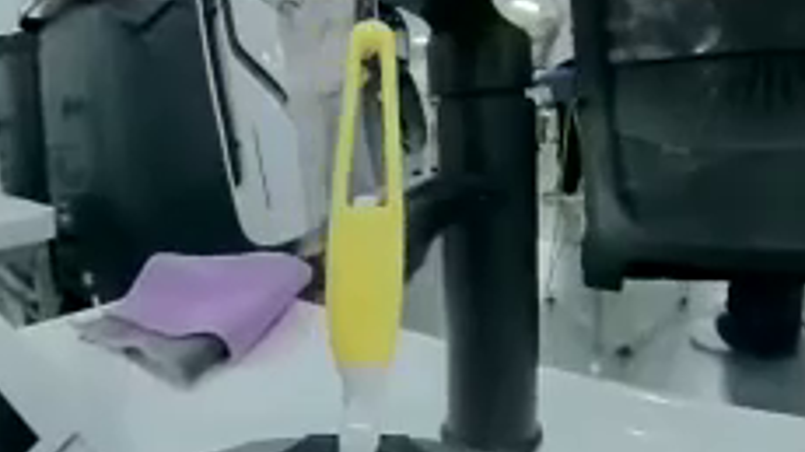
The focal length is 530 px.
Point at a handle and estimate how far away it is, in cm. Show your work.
Position in the image: (362, 229)
Endpoints: (365, 22), (365, 366)
Apparent size = 366 - 22 = 344 px
True size ≈ 7.8 cm
Distance from the camera = focal length * true size / apparent size = 530 * 7.8 / 344 = 12.0 cm
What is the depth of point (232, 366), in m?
0.320
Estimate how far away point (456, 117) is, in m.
0.192
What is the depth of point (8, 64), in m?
1.609
